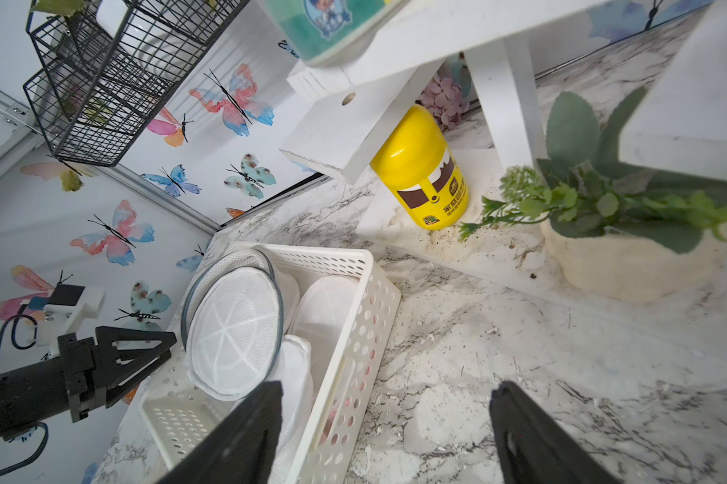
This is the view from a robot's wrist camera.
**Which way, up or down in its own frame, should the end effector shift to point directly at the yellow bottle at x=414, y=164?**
up

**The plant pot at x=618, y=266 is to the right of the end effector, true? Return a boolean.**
true

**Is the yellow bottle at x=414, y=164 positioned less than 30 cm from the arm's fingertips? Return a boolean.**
true

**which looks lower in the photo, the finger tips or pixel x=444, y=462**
pixel x=444, y=462

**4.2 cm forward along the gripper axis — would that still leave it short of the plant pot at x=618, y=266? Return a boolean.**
true

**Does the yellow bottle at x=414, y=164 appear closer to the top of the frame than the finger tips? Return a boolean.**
true

